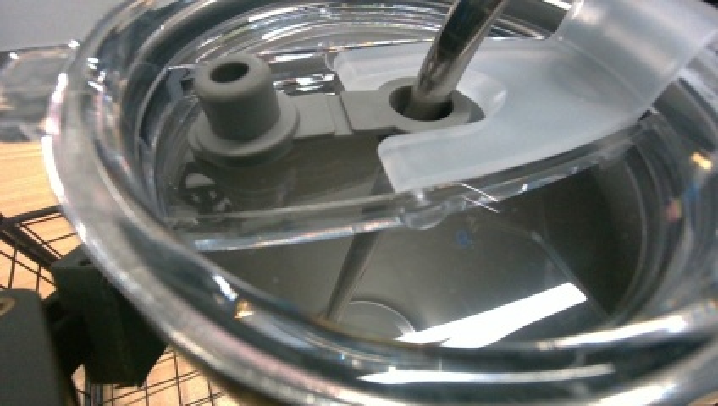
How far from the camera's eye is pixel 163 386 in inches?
6.58

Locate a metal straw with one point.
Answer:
[458, 41]

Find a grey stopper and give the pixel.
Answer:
(237, 100)

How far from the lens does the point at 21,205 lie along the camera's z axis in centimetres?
22.6

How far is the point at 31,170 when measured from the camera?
0.801 ft

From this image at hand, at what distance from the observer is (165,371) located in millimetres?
171

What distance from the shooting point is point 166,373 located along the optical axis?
17.1 centimetres

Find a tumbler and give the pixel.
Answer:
[407, 254]

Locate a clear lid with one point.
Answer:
(339,127)
